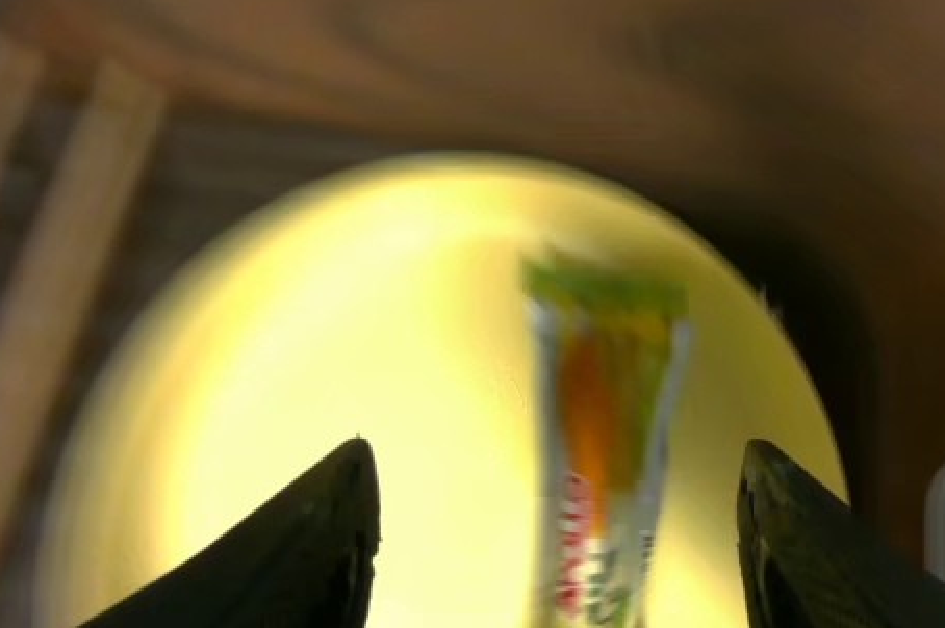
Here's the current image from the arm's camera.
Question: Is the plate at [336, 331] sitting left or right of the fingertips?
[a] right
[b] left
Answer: b

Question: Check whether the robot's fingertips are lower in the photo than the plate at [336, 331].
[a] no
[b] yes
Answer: b

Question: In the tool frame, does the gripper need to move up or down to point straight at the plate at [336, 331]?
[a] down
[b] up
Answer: a

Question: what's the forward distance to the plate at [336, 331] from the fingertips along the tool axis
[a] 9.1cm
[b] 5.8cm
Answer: a

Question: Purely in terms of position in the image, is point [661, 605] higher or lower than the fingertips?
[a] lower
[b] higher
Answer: a

